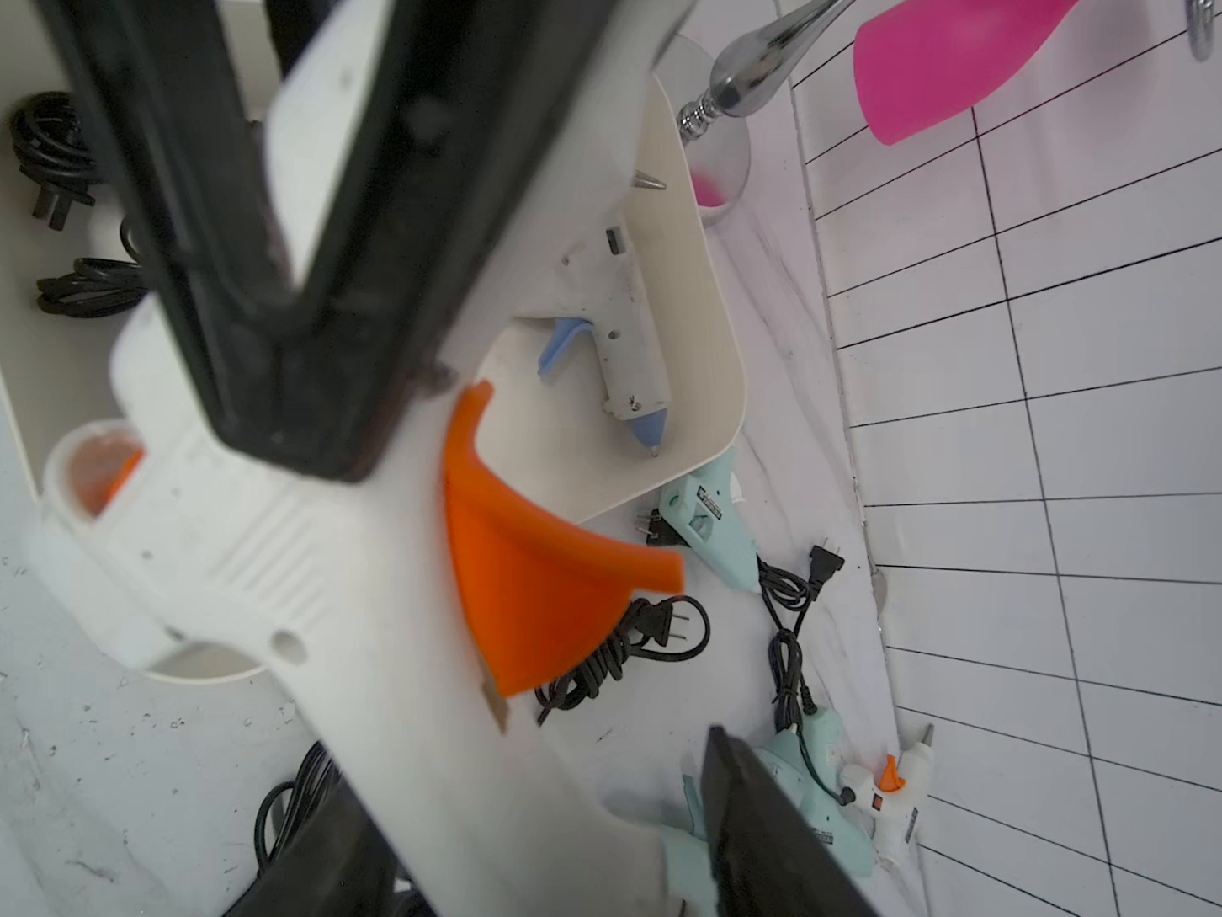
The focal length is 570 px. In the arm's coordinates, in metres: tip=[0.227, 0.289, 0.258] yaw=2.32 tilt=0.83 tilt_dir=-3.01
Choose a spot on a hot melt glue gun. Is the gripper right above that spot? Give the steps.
Hot melt glue gun: pixel (262, 554)
Spot straight below the gripper: (314, 627)
Error right in the image ≈ -0.049 m
Error up in the image ≈ 0.032 m
Image right, in the arm's axes = (cos(yaw), sin(yaw)) = (cos(2.32), sin(2.32)) = (-0.681, 0.732)
Image up, in the arm's axes = (-sin(yaw), cos(yaw)) = (-0.732, -0.681)
Move = error right × image right + error up × image up = -0.049 × (-0.681, 0.732) + 0.032 × (-0.732, -0.681) = (0.010, -0.058) m
Goal = tip + move = (0.227, 0.289) + (0.010, -0.058) = (0.237, 0.231) m
Distance to move = √(0.010² + (-0.058)²) = 0.059 m
Lined up (within 0.02 m)? 0.059 ≥ 0.02, so no
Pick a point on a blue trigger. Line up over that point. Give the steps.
Blue trigger: pixel (563, 343)
Spot straight below the gripper: (314, 627)
Error right in the image ≈ 0.136 m
Error up in the image ≈ 0.167 m
Image right, in the arm's axes = (cos(yaw), sin(yaw)) = (cos(2.32), sin(2.32)) = (-0.681, 0.732)
Image up, in the arm's axes = (-sin(yaw), cos(yaw)) = (-0.732, -0.681)
Move = error right × image right + error up × image up = 0.136 × (-0.681, 0.732) + 0.167 × (-0.732, -0.681) = (-0.215, -0.014) m
Goal = tip + move = (0.227, 0.289) + (-0.215, -0.014) = (0.012, 0.275) m
Distance to move = √((-0.215)² + (-0.014)²) = 0.215 m
Already lined up (within 0.02 m)? 0.215 ≥ 0.02, so no
